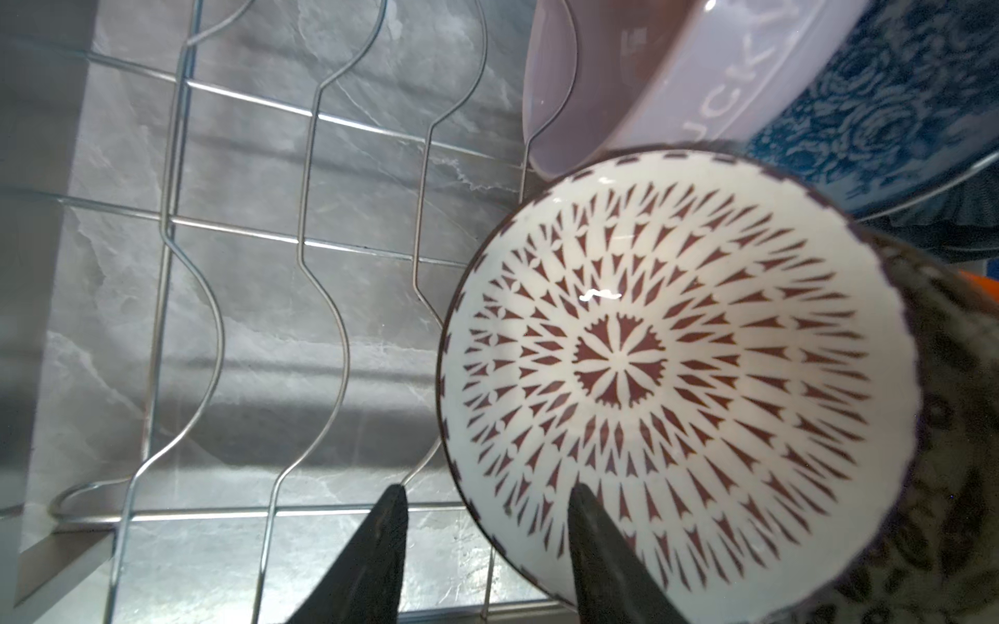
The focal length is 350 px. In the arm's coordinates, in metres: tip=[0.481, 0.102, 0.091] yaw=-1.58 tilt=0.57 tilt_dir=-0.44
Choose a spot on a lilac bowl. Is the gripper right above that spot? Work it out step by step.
Lilac bowl: at (676, 80)
Going straight down, the gripper lands at: (486, 495)
Offset right in the image ~ 0.031 m
Offset up in the image ~ 0.094 m
Image right, in the arm's axes = (cos(yaw), sin(yaw)) = (cos(-1.58), sin(-1.58)) = (-0.009, -1.000)
Image up, in the arm's axes = (-sin(yaw), cos(yaw)) = (1.000, -0.009)
Move = offset right * image right + offset up * image up = 0.031 * (-0.009, -1.000) + 0.094 * (1.000, -0.009) = (0.094, -0.032) m
Goal = tip + move = (0.481, 0.102) + (0.094, -0.032) = (0.575, 0.070) m
Distance to move = sqrt(0.094**2 + (-0.032)**2) = 0.099 m
Lined up (within 0.02 m)? 0.099 >= 0.02, so no
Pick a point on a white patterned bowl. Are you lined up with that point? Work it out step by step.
White patterned bowl: at (676, 378)
Going straight down, the gripper lands at: (486, 495)
Offset right in the image ~ 0.072 m
Offset up in the image ~ 0.028 m
Image right, in the arm's axes = (cos(yaw), sin(yaw)) = (cos(-1.58), sin(-1.58)) = (-0.009, -1.000)
Image up, in the arm's axes = (-sin(yaw), cos(yaw)) = (1.000, -0.009)
Move = offset right * image right + offset up * image up = 0.072 * (-0.009, -1.000) + 0.028 * (1.000, -0.009) = (0.027, -0.072) m
Goal = tip + move = (0.481, 0.102) + (0.027, -0.072) = (0.508, 0.030) m
Distance to move = sqrt(0.027**2 + (-0.072)**2) = 0.077 m
Lined up (within 0.02 m)? 0.077 >= 0.02, so no
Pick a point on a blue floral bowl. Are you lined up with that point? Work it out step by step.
Blue floral bowl: at (893, 108)
Going straight down, the gripper lands at: (486, 495)
Offset right in the image ~ 0.162 m
Offset up in the image ~ 0.125 m
Image right, in the arm's axes = (cos(yaw), sin(yaw)) = (cos(-1.58), sin(-1.58)) = (-0.009, -1.000)
Image up, in the arm's axes = (-sin(yaw), cos(yaw)) = (1.000, -0.009)
Move = offset right * image right + offset up * image up = 0.162 * (-0.009, -1.000) + 0.125 * (1.000, -0.009) = (0.124, -0.163) m
Goal = tip + move = (0.481, 0.102) + (0.124, -0.163) = (0.605, -0.061) m
Distance to move = sqrt(0.124**2 + (-0.163)**2) = 0.205 m
Lined up (within 0.02 m)? 0.205 >= 0.02, so no
